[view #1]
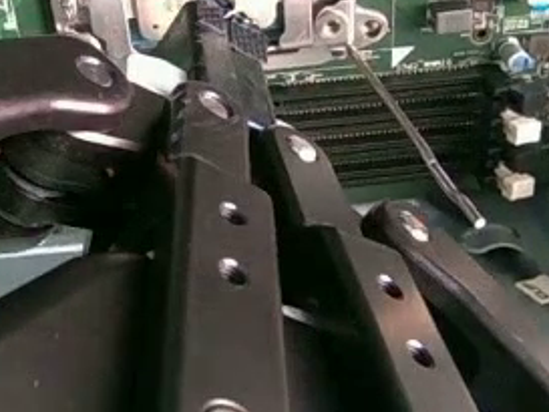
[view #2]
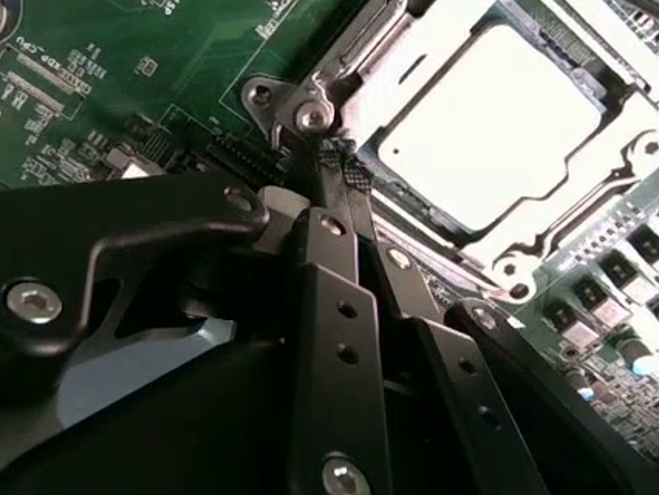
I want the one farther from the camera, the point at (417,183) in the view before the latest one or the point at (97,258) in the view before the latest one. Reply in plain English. That would be the point at (417,183) in the view before the latest one.
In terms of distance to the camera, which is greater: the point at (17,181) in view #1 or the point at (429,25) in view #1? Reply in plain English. The point at (429,25) in view #1, I'd say.
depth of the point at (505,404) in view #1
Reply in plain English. It's 11.1 centimeters away.
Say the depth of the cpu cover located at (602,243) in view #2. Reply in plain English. 17.6 centimeters, roughly.
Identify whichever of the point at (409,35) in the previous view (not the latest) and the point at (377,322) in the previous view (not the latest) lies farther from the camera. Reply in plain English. That's the point at (409,35) in the previous view (not the latest).
